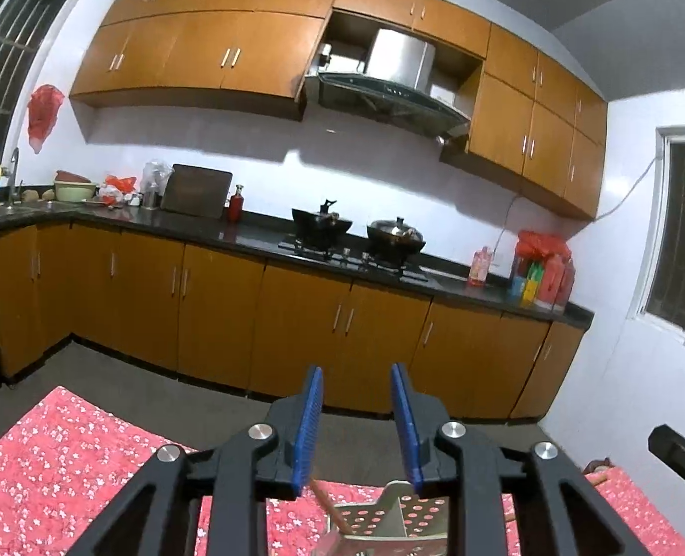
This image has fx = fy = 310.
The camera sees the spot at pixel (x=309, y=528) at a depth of 0.9ft.
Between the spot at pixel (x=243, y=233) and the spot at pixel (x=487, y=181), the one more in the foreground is the spot at pixel (x=243, y=233).
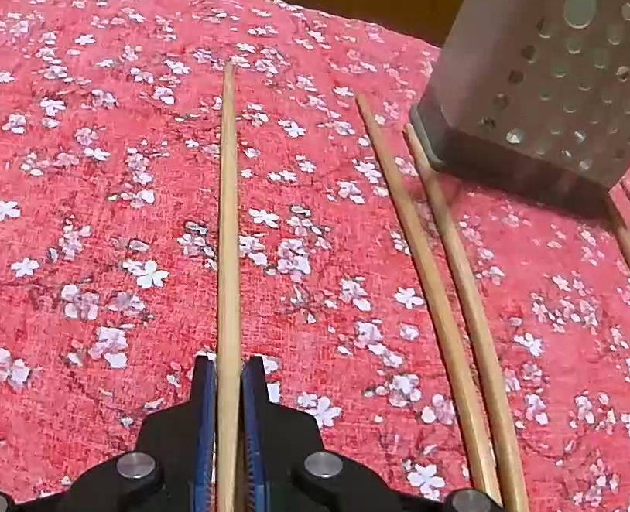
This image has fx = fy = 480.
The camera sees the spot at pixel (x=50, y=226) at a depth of 0.5ft.
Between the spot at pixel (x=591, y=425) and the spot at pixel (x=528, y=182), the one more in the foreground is the spot at pixel (x=591, y=425).
